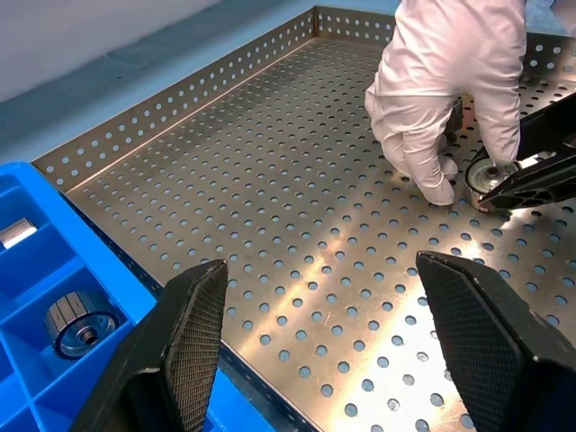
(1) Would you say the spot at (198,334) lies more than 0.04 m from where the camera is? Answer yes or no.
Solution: yes
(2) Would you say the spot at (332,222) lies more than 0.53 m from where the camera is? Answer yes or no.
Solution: no
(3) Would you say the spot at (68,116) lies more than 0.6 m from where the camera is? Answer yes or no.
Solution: no
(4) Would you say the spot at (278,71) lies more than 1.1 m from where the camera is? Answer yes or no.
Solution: no
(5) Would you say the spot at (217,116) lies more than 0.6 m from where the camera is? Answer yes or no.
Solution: no
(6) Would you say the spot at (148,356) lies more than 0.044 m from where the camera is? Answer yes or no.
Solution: yes
